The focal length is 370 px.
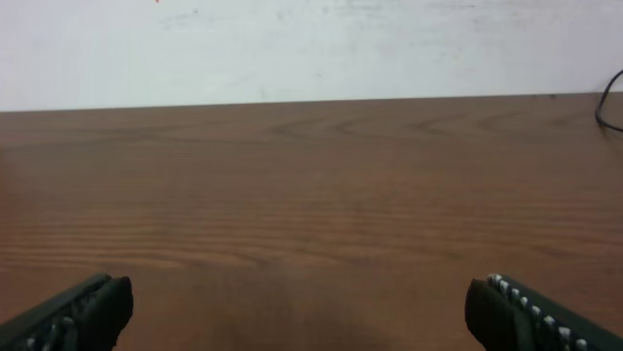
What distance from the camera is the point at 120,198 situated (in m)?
0.405

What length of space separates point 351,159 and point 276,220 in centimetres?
14.0

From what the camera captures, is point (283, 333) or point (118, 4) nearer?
point (283, 333)

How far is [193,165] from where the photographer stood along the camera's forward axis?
458 millimetres

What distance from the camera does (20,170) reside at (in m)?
0.456

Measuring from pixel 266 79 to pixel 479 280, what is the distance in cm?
42.9

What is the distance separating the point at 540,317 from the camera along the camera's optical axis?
0.248 feet

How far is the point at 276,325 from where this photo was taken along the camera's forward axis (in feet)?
0.903

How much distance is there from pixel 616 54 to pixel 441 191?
1.446ft

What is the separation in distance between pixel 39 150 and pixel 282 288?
1.385 ft

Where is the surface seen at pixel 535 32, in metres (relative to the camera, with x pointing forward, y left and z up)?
(0.567, -0.340, 0.218)

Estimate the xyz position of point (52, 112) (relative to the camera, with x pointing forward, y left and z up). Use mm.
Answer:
(603, 433, 105)

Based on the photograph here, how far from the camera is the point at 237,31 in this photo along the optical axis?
552 millimetres

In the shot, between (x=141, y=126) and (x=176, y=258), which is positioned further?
(x=141, y=126)

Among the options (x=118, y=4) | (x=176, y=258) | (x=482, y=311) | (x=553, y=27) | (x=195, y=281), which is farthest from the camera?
(x=553, y=27)

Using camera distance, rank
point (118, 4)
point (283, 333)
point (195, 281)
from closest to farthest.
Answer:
point (283, 333)
point (195, 281)
point (118, 4)

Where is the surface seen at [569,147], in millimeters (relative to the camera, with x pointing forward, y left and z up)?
(473, -324, 35)

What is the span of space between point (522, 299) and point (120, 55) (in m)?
0.632

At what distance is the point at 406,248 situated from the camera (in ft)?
1.104

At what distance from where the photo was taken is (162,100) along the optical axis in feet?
1.998

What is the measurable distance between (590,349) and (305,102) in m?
0.569

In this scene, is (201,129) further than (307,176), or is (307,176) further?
(201,129)

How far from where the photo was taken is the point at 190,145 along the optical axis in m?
0.500
